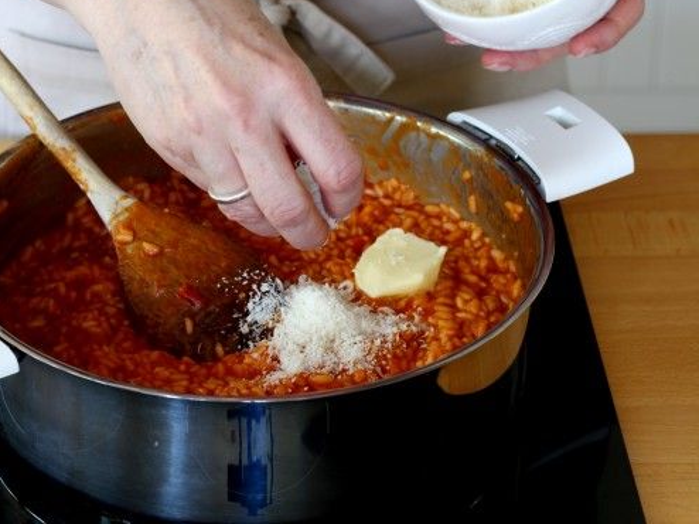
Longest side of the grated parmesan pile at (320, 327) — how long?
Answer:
0.073 metres
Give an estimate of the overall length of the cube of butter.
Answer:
0.043 metres
